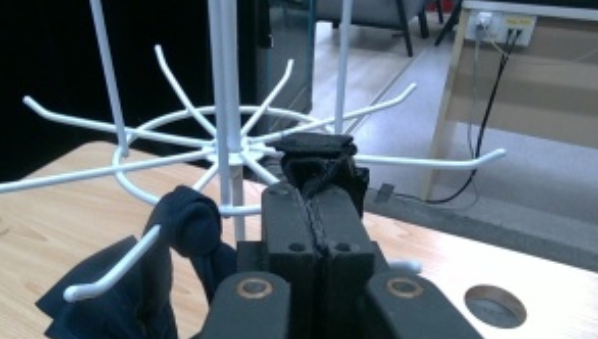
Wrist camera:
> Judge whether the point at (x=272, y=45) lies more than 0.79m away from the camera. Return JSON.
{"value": true}
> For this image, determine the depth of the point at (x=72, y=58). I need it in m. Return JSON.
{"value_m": 1.2}
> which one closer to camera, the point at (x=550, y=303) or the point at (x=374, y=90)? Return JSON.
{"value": "point at (x=550, y=303)"}
